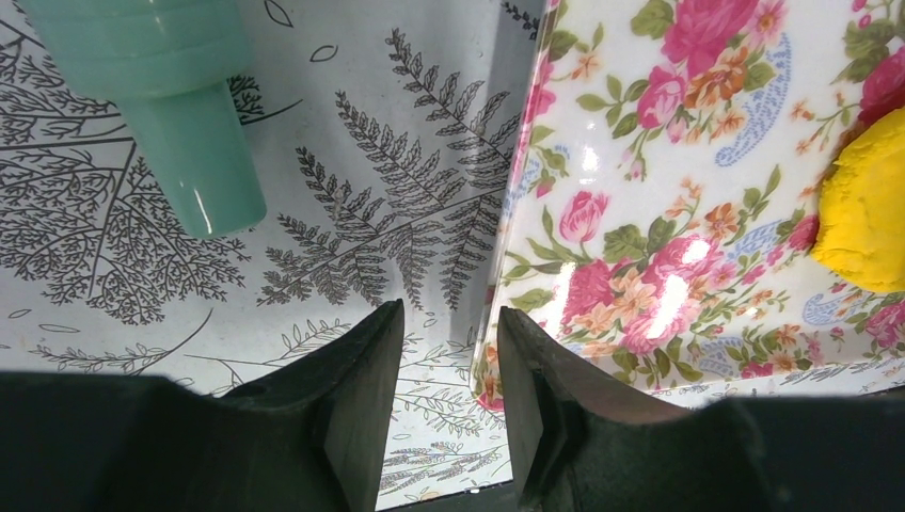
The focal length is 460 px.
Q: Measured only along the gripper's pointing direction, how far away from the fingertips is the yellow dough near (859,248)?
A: 3.6 cm forward.
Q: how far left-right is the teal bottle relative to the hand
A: That's 4.8 cm to the left.
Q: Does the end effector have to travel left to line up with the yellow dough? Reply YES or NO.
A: NO.
